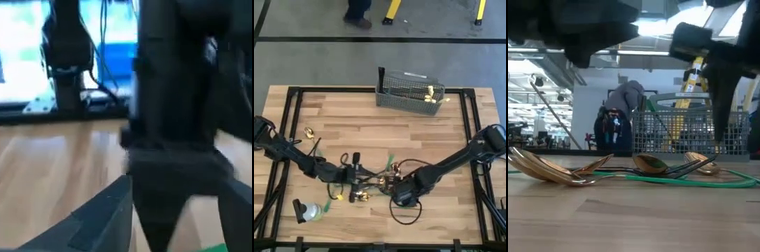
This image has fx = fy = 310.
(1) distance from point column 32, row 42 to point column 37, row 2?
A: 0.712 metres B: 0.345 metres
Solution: B
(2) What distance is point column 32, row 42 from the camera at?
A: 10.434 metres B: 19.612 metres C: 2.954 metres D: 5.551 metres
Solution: C
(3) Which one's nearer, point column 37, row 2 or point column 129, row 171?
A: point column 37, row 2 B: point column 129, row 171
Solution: B
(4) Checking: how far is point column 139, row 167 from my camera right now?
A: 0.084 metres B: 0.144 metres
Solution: B
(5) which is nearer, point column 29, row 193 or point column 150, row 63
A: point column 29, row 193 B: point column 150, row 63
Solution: B
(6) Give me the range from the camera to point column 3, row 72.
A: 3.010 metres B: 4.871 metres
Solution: A
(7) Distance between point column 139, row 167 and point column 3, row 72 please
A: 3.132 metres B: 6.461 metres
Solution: A
